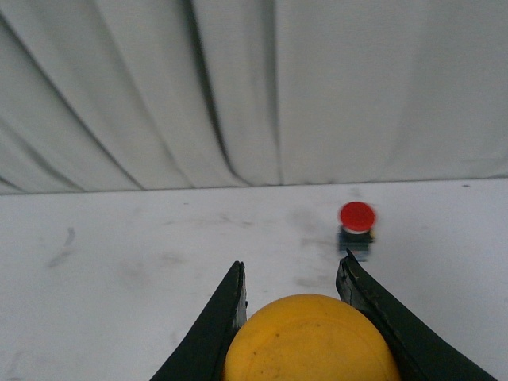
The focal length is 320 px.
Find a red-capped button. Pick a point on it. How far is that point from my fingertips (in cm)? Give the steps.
Where the fingertips would meet: at (279, 265), depth ~ 10.0 cm
Red-capped button: at (357, 216), depth ~ 33.2 cm
Ahead = object depth - fingertip depth = 33.2 - 10.0 = 23.2 cm
Right of the fingertips ~ 10.1 cm
Down from the fingertips ~ 0.1 cm
Distance = sqrt(ahead**2 + right**2 + down**2) = sqrt(23.2**2 + 10.1**2 + 0.1**2) = 25.3 cm
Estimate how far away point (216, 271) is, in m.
0.408
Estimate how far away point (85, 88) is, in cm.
33.2
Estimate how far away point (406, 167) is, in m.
0.400
